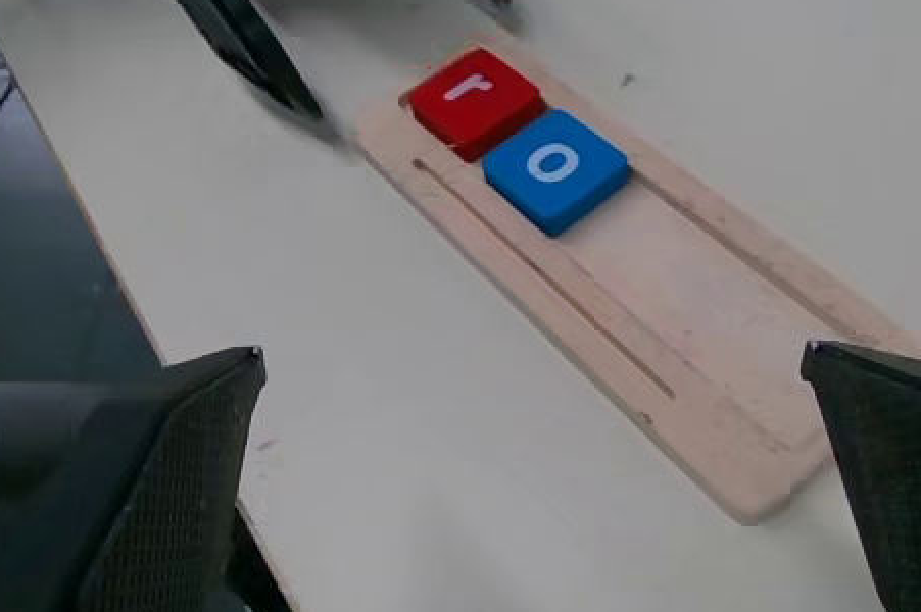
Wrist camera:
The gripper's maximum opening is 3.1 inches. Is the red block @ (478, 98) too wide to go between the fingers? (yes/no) no
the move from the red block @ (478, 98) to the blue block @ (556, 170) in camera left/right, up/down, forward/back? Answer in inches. right: 0.9 inches, then down: 1.0 inches, then back: 0.8 inches
